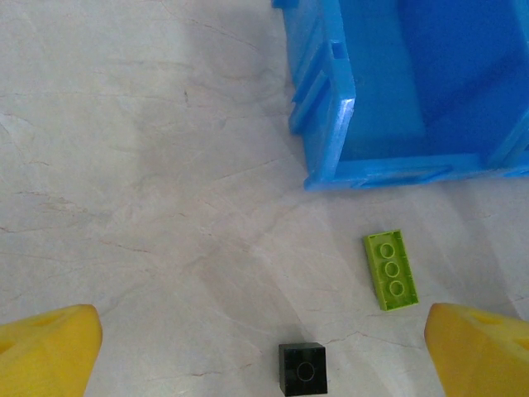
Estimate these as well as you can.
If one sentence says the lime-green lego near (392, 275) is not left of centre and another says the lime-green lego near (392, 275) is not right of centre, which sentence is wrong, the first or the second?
the second
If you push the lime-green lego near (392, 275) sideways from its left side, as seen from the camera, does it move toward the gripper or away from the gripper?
away from the gripper
